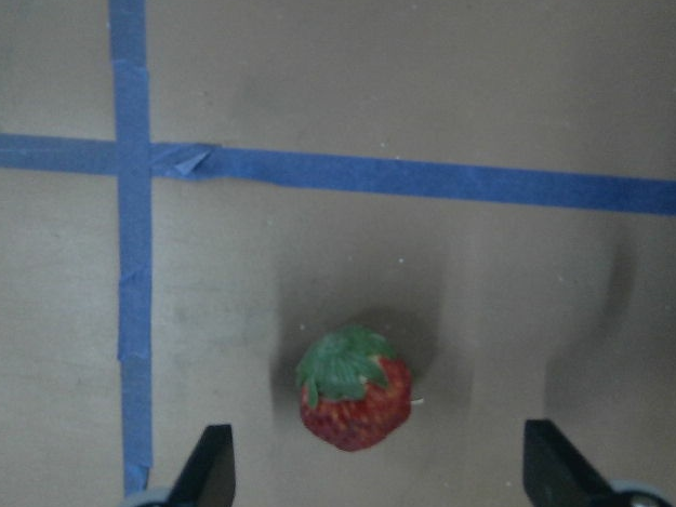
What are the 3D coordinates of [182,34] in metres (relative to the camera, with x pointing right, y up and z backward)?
(-0.043, 0.061, -0.138)

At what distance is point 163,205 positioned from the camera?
0.149 metres

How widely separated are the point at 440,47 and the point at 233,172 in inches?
2.66

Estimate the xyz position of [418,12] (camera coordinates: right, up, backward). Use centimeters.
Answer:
(2.2, 6.5, -13.5)

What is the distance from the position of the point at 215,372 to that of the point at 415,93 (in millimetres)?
104

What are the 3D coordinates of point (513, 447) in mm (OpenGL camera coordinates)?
(57, -63, -162)

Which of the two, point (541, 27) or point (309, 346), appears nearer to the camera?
point (541, 27)

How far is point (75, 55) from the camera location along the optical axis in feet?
0.460

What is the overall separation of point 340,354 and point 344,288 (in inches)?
0.96

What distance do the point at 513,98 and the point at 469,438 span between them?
10.5 cm

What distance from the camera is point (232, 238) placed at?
0.150 m

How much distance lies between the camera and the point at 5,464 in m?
0.169

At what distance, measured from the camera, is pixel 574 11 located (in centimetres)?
13.4

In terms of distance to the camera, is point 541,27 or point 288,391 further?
point 288,391

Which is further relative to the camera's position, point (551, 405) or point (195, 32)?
point (551, 405)

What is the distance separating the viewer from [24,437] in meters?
0.167

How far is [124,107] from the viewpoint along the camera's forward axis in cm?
14.3

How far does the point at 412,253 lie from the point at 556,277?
0.143 ft

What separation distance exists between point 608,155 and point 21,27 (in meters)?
0.168

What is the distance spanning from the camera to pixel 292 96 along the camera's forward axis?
0.463ft

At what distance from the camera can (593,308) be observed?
0.151 m
